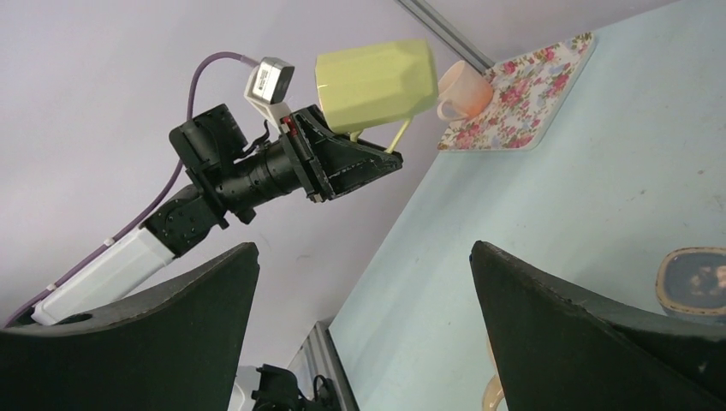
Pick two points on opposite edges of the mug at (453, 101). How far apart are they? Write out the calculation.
True size ≈ 11.9 cm
Edge pixels: (439, 117), (481, 74)
Size in pixels = √((481 − 439)² + (117 − 74)²) = 60 px
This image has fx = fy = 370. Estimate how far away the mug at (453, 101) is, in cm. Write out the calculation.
Depth = focal length × true size / size in pixels = 370 × 11.9 / 60 = 73.4 cm
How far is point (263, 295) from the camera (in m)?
0.831
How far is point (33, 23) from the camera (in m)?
0.640
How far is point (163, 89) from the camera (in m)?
0.713
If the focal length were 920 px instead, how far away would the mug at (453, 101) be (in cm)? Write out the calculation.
Depth = focal length × true size / size in pixels = 920 × 11.9 / 60 = 182.5 cm
